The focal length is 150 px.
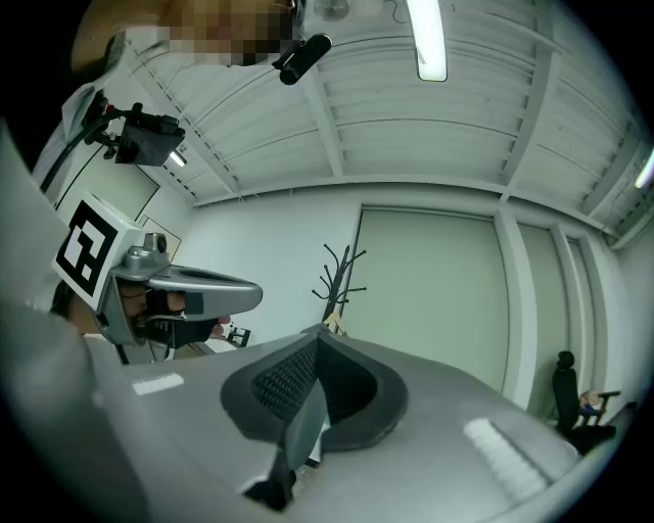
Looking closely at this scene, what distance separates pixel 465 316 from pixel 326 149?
208.8 centimetres

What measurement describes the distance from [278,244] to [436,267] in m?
1.720

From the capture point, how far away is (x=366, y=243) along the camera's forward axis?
1.611 meters

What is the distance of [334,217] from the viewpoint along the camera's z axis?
1.689 metres

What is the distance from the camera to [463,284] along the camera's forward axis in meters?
1.128

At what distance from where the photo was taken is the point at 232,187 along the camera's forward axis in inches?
91.74

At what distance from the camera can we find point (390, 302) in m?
1.285

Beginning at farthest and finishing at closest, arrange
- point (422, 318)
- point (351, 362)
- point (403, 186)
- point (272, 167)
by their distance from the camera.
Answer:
point (272, 167) > point (403, 186) > point (422, 318) > point (351, 362)

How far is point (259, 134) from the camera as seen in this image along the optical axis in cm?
148.1

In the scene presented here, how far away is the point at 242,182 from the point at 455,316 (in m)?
3.390

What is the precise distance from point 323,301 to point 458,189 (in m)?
1.859

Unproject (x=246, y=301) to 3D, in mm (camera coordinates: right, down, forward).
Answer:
(-71, 38, 126)

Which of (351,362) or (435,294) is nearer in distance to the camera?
(351,362)

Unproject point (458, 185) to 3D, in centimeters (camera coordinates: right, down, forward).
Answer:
(138.3, -77.2, 123.0)

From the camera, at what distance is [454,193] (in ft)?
4.265

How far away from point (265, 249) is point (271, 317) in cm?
84.6

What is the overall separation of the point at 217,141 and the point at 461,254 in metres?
3.336

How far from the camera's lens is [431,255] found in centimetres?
133.5

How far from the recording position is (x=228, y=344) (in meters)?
1.245

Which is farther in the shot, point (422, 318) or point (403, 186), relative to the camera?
point (403, 186)

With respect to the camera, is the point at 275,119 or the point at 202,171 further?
the point at 202,171

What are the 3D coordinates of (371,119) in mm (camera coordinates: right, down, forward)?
(436, -1349, 1149)

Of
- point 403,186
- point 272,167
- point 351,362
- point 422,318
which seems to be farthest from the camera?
point 272,167
